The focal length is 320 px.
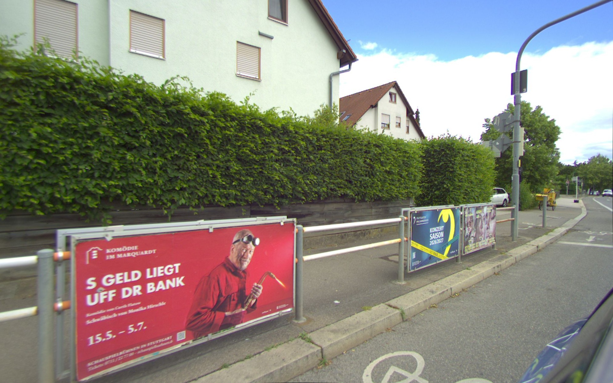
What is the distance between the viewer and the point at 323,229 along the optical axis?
24.0 ft

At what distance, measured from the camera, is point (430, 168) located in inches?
444

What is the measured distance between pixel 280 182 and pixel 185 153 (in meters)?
1.85

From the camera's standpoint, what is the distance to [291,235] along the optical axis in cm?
664

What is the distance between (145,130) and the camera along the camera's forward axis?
14.3ft

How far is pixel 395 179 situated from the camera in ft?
28.3

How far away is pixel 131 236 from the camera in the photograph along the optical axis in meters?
4.56

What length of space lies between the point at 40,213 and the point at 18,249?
1.50ft

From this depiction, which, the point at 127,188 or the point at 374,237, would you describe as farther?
the point at 374,237

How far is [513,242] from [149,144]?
8650 mm

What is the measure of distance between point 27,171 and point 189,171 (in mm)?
1832

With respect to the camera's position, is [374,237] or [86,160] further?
[374,237]

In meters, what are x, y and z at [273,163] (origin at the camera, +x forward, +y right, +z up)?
(6.21, -0.56, 0.46)

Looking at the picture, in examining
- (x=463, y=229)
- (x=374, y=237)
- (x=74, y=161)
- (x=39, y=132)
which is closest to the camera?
(x=39, y=132)

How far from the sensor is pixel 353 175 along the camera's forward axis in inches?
295

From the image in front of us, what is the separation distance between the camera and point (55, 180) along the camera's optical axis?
3.71 meters

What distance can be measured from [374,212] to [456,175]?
4.27 m

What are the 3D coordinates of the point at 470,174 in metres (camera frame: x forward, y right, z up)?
(11.56, 6.12, 0.47)

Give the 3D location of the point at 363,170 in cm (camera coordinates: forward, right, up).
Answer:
(764, 148, 39)

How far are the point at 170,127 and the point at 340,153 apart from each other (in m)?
3.73

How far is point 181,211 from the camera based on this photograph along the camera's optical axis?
199 inches

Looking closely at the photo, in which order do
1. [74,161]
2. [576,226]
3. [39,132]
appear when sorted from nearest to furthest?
[39,132]
[74,161]
[576,226]

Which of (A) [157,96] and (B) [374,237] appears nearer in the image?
(A) [157,96]
